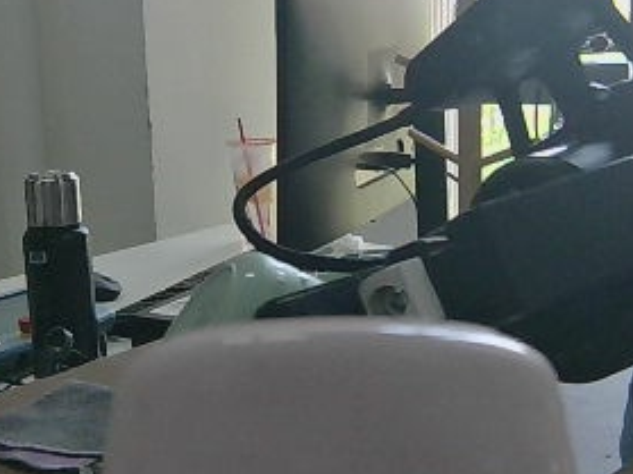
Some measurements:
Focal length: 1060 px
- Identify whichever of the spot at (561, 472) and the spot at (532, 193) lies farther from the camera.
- The spot at (532, 193).
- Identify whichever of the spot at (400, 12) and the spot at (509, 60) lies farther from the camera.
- The spot at (400, 12).
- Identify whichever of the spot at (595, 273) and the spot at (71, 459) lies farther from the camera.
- The spot at (71, 459).
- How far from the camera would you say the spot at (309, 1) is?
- 1131 mm, roughly.
